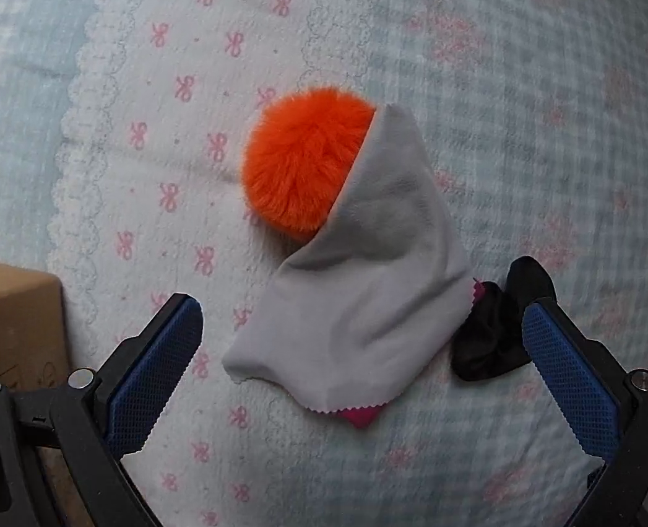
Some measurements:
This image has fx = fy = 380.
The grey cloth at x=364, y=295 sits 17 cm from the camera.
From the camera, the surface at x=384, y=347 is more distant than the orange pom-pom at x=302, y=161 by 3 cm.
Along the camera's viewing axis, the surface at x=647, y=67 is 23 cm out.
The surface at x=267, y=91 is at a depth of 19 cm.
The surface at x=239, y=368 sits 20 cm from the camera.
